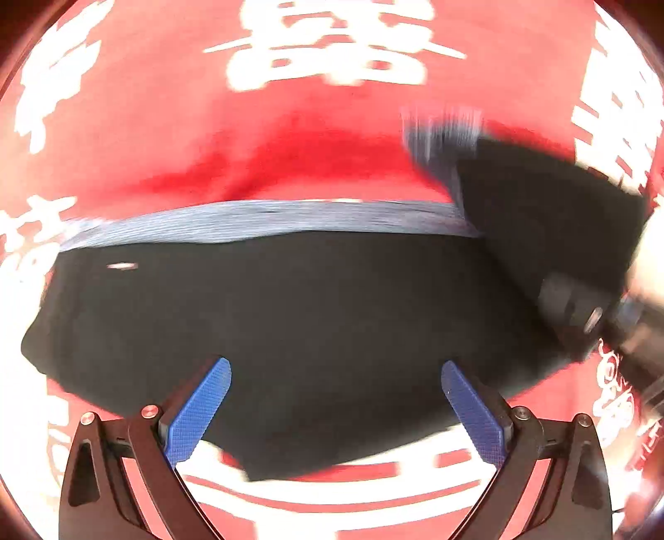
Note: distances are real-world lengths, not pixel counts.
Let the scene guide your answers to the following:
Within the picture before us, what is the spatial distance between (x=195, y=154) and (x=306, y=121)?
0.412ft

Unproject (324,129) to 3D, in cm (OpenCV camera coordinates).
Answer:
(-0.7, -14.9, 22.0)

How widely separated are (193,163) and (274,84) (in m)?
0.12

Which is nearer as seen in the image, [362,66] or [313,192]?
[362,66]

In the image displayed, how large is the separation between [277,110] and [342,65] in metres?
0.08

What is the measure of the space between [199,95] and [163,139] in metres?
0.07

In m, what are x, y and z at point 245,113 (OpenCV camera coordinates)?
(-0.084, -0.164, 0.200)

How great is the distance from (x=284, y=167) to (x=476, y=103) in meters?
0.22

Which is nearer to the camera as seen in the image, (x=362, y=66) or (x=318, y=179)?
(x=362, y=66)

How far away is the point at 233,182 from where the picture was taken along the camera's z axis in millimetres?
265

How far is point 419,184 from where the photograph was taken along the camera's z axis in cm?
27.5

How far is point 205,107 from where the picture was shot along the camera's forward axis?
0.19 meters

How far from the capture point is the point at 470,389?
0.276ft

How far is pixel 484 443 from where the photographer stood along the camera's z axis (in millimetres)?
64

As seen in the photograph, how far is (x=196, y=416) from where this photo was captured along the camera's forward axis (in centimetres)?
7.1

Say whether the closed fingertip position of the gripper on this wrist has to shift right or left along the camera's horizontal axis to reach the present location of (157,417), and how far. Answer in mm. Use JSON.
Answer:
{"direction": "left", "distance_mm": 53}

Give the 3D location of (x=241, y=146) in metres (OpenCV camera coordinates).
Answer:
(-0.093, -0.138, 0.226)

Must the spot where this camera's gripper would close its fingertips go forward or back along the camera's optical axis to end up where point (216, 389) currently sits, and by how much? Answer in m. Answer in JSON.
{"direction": "back", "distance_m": 0.038}

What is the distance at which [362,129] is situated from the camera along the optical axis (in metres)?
0.22

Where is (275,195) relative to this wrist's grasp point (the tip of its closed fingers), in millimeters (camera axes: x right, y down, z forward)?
(-67, -137, 161)

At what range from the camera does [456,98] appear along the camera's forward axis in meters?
0.19

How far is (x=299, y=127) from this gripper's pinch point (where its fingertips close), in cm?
20.7

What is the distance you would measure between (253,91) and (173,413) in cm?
25.4

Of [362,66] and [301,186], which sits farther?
[301,186]

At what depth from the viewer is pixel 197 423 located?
0.232ft
